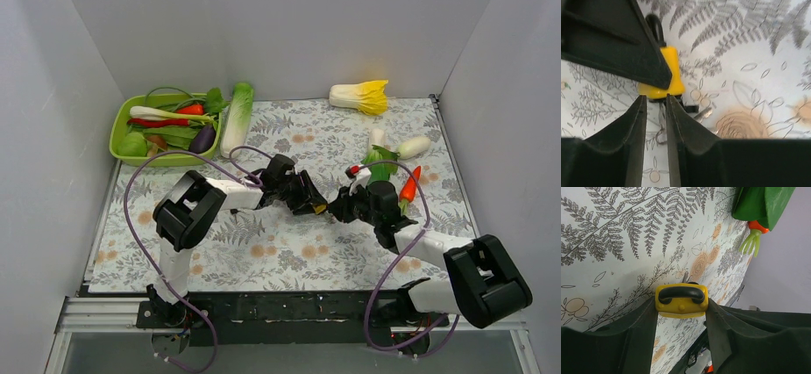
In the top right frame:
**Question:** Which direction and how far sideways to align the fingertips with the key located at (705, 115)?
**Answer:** 4.0cm to the right

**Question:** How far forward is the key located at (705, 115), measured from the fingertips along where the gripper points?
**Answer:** 1.2cm

